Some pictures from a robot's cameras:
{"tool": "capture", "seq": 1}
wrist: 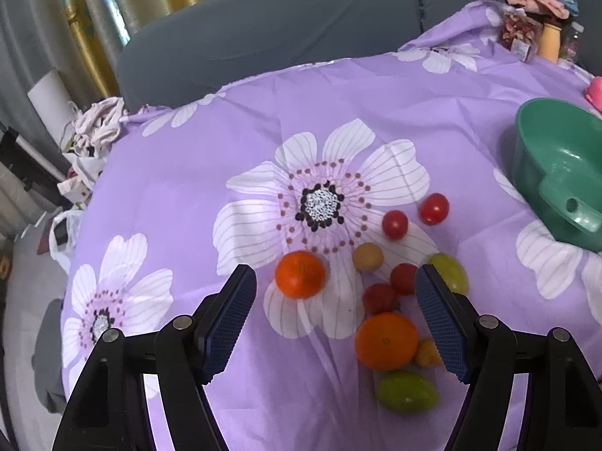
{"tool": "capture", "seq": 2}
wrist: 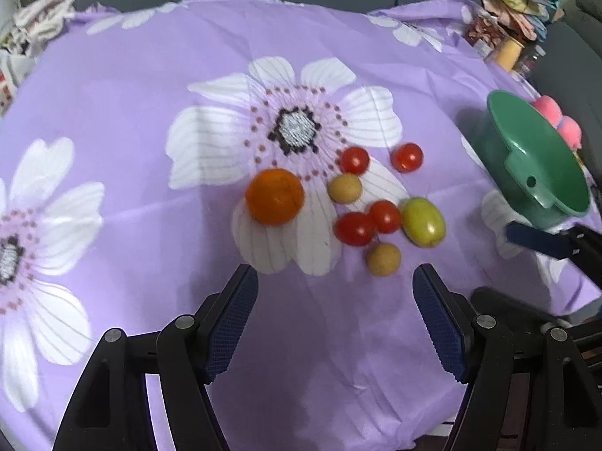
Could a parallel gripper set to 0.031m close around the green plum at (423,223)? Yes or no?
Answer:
no
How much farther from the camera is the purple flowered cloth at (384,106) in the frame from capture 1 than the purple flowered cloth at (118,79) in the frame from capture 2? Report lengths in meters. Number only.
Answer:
0.176
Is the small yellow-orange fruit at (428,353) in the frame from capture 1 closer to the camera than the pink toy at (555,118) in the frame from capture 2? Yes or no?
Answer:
yes
